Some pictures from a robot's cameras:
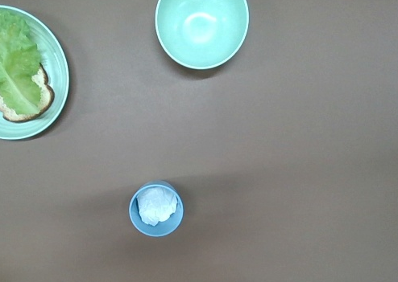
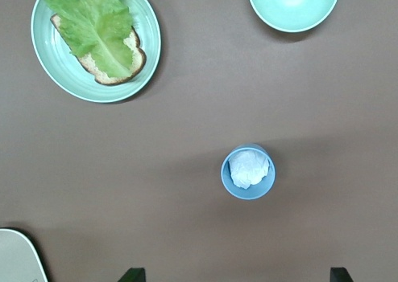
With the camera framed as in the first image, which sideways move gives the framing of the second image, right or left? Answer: left
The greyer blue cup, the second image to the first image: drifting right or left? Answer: left
